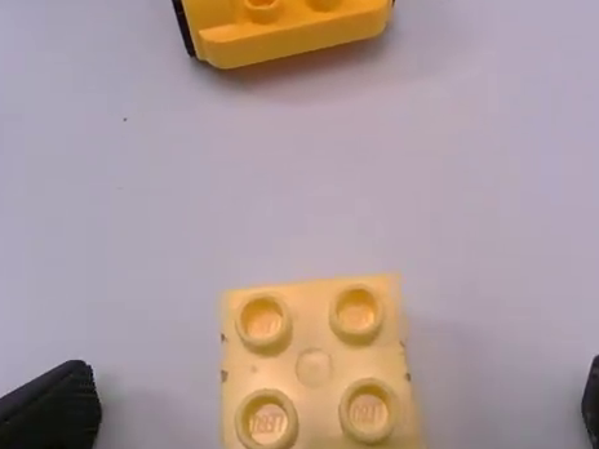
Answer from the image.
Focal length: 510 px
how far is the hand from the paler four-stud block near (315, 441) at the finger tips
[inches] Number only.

0.7

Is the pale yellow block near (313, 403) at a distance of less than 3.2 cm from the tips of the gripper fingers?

Yep.

